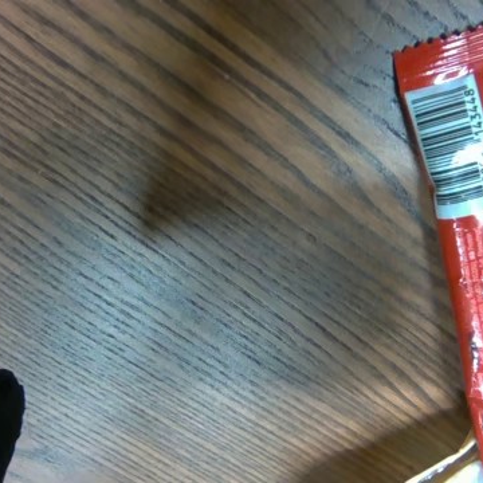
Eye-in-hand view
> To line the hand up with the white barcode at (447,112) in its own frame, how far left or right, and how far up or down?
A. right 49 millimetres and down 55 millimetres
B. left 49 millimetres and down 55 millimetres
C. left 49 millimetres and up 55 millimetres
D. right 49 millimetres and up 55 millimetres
D. right 49 millimetres and up 55 millimetres
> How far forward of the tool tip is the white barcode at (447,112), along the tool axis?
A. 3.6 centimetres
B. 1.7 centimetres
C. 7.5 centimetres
A. 3.6 centimetres
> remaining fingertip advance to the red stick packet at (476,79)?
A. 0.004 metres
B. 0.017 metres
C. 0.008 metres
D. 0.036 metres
D. 0.036 metres
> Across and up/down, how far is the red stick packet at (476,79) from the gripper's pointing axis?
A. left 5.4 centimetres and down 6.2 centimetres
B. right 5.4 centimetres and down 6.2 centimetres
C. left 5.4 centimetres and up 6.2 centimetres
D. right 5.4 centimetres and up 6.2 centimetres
D. right 5.4 centimetres and up 6.2 centimetres
